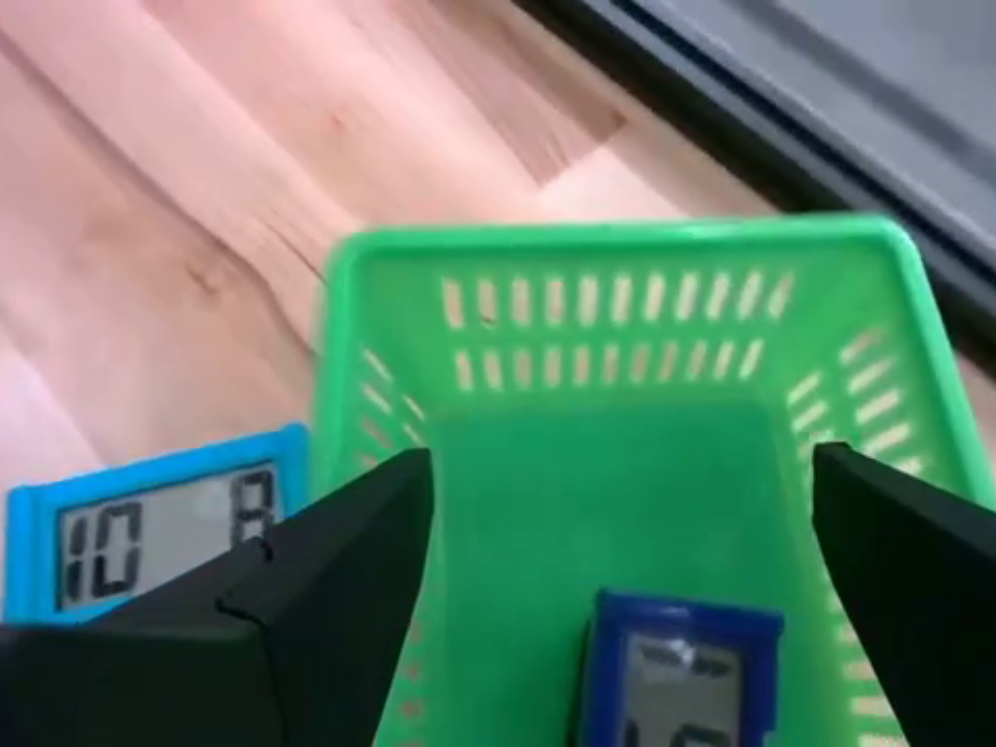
Q: Operator question: is the small display at (108, 530) on the right of the gripper?
A: Nope.
Q: How far is the green basket at (621, 366) from the end effector fingertips?
A: approx 5.7 cm
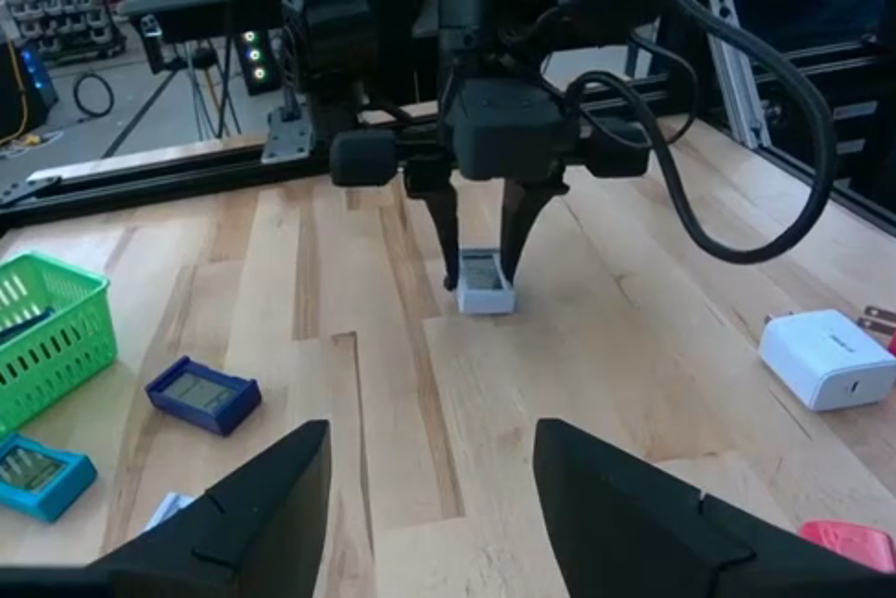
Q: Operator question: is the white charger at (825, 357) on the right of the gripper?
A: Yep.
Q: How far is the blue charger at (32, 477) from the end effector fingertips?
A: approx 28.8 cm
